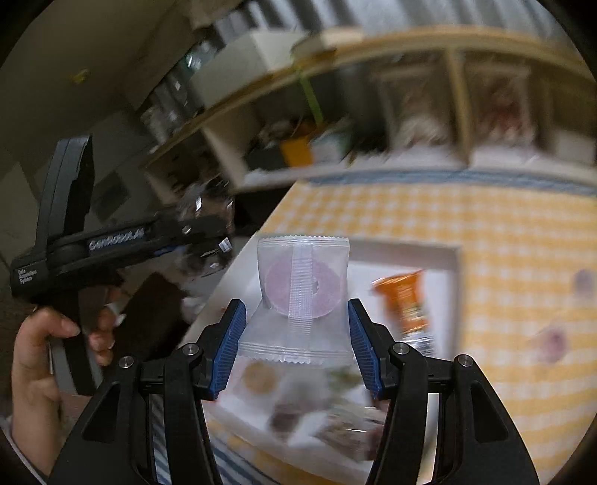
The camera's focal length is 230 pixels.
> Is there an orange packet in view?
Yep.
